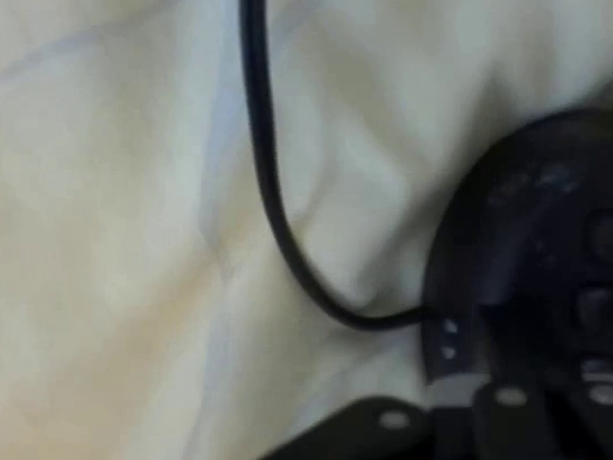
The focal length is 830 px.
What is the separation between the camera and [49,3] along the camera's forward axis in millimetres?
179

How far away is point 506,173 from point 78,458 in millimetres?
116

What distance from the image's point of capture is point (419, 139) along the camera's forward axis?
0.608ft

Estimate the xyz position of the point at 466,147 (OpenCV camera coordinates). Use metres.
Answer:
(0.036, -0.019, 0.187)

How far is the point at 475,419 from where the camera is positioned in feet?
0.393

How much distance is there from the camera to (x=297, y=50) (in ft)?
0.599

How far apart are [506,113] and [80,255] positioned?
0.100 meters

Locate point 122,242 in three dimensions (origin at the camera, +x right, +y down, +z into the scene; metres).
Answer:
(-0.041, 0.003, 0.186)

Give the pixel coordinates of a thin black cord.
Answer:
[262,113]

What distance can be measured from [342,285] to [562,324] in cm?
5.0

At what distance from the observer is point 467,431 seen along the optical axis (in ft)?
0.399

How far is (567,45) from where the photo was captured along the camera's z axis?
0.614ft

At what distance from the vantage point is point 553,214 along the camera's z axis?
16.5cm

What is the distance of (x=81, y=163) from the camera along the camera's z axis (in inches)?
7.23
